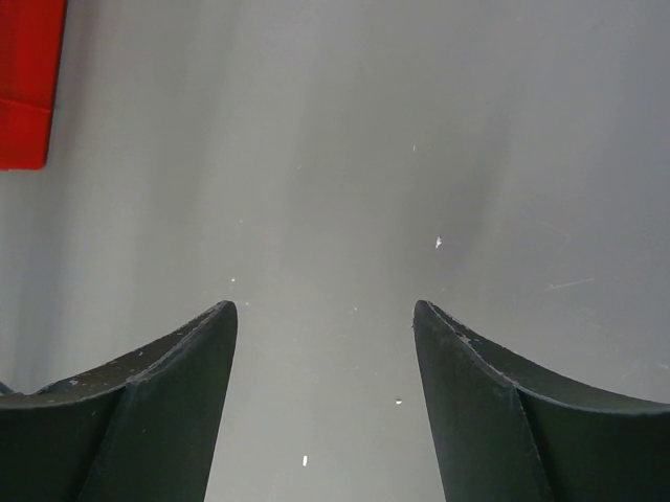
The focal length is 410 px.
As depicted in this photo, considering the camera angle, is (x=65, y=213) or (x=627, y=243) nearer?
(x=627, y=243)

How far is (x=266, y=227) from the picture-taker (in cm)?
29.6

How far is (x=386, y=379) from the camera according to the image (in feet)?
0.874

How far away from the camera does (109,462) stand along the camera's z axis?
0.063m

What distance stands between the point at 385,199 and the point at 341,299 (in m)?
0.073

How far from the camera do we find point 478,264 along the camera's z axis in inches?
9.35

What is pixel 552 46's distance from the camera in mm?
214

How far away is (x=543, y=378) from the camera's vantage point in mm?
82

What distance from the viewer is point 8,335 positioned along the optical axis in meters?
0.445

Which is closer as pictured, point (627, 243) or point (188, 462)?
point (188, 462)

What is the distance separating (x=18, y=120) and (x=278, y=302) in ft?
0.957

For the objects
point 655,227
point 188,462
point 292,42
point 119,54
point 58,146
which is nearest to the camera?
point 188,462

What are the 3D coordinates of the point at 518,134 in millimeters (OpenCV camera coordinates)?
(101, -66, 224)

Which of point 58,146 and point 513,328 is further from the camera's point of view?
point 58,146

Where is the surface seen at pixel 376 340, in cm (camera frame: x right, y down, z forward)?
(2.7, 5.6, 26.7)

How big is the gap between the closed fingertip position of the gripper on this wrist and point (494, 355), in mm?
68

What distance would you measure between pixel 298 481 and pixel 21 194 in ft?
1.286

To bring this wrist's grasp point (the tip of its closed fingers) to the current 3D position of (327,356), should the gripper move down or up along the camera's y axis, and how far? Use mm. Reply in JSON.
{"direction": "down", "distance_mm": 50}

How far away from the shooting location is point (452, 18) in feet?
0.767

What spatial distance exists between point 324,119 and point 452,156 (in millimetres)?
89

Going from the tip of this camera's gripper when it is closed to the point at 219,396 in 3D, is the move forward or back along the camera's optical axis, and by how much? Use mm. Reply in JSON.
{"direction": "back", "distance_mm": 23}

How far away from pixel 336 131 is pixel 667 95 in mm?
175

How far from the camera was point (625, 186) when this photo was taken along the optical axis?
0.674 ft

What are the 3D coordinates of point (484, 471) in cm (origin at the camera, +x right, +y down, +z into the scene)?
(3.1, 4.4, 8.3)

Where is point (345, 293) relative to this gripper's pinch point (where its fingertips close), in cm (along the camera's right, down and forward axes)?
(1.1, 0.6, 12.5)

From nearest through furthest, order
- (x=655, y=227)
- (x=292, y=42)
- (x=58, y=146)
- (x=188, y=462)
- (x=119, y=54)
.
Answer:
1. (x=188, y=462)
2. (x=655, y=227)
3. (x=292, y=42)
4. (x=119, y=54)
5. (x=58, y=146)

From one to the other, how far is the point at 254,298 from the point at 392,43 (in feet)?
0.641
